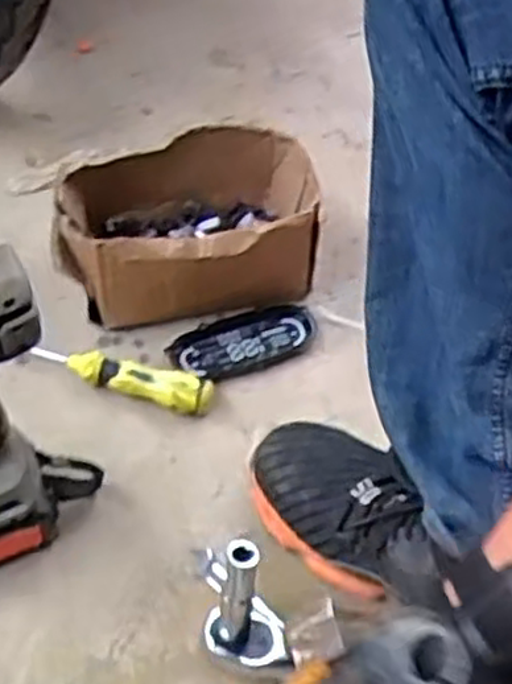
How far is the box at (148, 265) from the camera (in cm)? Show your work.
Edges: (50, 244), (321, 201)
Real span ≈ 24.4 cm
Apparent span = √((321 - 50)² + (244 - 201)²) = 274 px
Focal length ≈ 880 px
Depth = focal length × real span / apparent span = 880 × 24.4 / 274 = 78.4 cm
